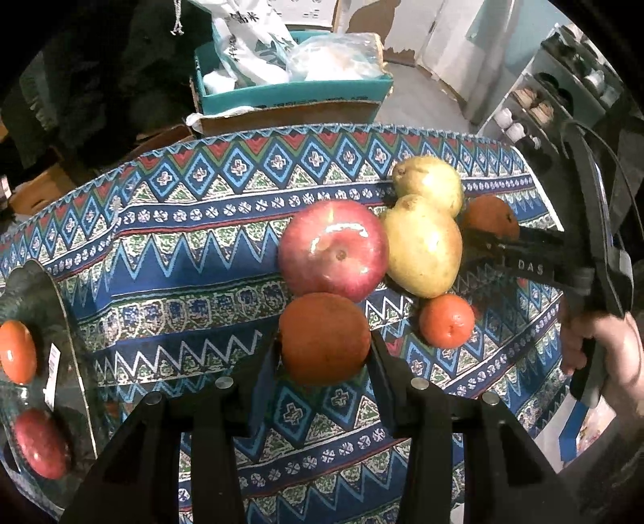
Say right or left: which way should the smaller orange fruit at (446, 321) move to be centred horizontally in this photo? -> Left.
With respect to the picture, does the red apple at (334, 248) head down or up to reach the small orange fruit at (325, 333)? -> Down.
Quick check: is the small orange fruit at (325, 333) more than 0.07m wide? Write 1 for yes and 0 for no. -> 0
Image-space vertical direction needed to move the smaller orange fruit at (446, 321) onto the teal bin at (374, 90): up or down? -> Up.
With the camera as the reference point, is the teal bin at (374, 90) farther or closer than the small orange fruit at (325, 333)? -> Farther.
